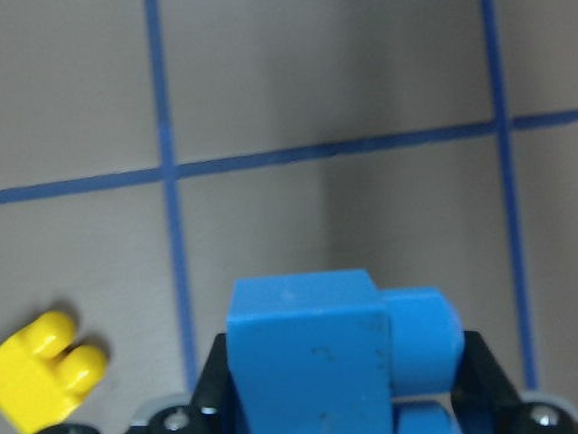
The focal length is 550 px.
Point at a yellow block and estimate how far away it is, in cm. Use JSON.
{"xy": [36, 381], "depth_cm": 34.2}
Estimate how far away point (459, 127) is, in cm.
39.2
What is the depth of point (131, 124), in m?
0.380
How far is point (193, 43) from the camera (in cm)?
38.3
